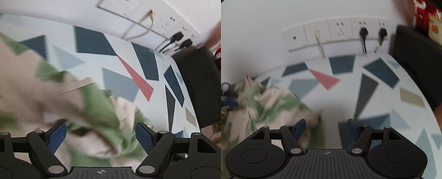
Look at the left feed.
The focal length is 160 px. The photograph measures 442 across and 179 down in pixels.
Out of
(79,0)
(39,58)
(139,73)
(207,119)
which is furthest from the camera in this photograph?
(207,119)

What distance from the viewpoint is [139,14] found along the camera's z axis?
34.8cm

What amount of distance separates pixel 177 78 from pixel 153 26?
216mm

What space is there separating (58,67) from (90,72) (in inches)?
2.47

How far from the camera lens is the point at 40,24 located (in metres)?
0.253

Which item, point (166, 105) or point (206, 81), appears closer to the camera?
point (166, 105)

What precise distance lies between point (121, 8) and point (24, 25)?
0.210 meters

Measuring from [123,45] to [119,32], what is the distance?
36 millimetres

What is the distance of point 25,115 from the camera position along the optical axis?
16.4 cm

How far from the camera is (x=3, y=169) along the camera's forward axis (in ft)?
0.162

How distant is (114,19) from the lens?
0.341 meters

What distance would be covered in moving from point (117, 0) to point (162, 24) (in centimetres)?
17.3

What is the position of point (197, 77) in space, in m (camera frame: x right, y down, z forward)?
(0.333, -0.046, 0.529)

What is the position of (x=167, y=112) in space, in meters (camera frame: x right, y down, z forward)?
(0.148, 0.061, 0.383)

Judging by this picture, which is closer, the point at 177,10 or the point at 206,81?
the point at 177,10

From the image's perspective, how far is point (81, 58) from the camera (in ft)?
0.921

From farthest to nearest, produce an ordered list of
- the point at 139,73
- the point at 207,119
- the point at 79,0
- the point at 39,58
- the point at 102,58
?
the point at 207,119, the point at 139,73, the point at 102,58, the point at 79,0, the point at 39,58

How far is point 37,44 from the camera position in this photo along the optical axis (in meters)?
0.234

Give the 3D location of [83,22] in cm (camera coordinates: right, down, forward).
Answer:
(-5.9, -15.1, 32.4)

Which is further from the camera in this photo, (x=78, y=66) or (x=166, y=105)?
(x=166, y=105)

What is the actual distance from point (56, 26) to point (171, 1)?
282 millimetres

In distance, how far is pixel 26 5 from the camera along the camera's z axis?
227mm

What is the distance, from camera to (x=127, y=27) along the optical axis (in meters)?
0.380
